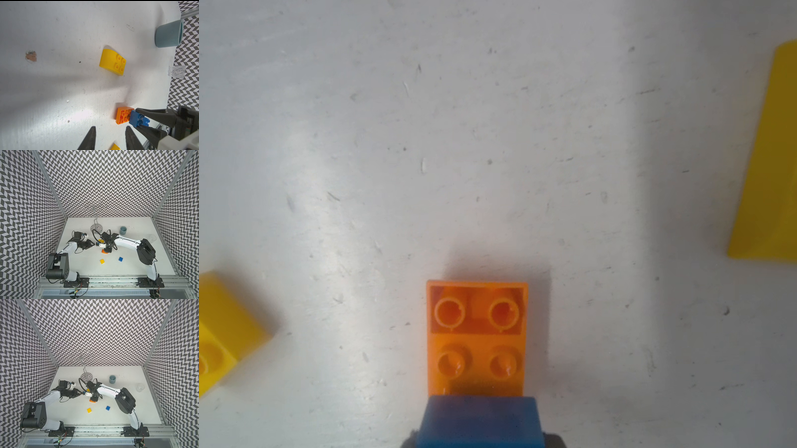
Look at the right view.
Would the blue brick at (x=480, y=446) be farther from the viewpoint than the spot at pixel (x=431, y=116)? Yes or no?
No.

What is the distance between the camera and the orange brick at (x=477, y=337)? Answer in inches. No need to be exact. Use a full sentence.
The range from the camera to the orange brick at (x=477, y=337) is 4 inches.

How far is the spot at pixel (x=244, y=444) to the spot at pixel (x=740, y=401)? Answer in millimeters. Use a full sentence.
As the crow flies, the spot at pixel (x=244, y=444) to the spot at pixel (x=740, y=401) is 195 millimeters.

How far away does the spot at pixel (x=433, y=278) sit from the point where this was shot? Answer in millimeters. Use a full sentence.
The camera sees the spot at pixel (x=433, y=278) at a depth of 117 millimeters.

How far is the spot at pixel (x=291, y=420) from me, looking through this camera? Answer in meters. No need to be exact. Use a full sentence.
In camera coordinates, the spot at pixel (x=291, y=420) has a depth of 0.11 meters.

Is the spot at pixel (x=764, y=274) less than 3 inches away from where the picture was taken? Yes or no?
No.

